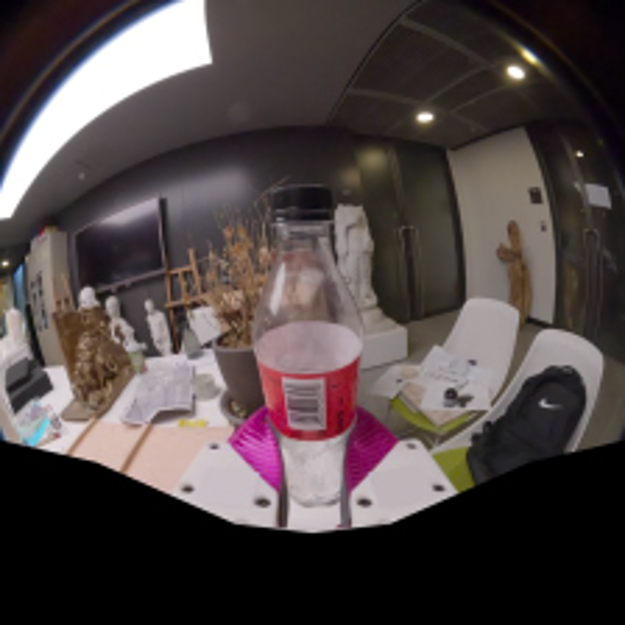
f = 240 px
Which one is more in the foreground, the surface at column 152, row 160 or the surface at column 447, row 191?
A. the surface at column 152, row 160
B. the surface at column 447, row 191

A

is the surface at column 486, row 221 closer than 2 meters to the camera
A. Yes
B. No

B

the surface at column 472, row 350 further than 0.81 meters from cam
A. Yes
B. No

A

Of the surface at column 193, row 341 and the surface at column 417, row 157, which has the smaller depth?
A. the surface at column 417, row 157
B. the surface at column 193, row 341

B

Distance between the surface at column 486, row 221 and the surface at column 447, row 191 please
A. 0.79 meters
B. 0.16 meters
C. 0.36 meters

A

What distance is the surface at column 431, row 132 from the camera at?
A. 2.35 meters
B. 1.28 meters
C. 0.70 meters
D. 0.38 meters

A

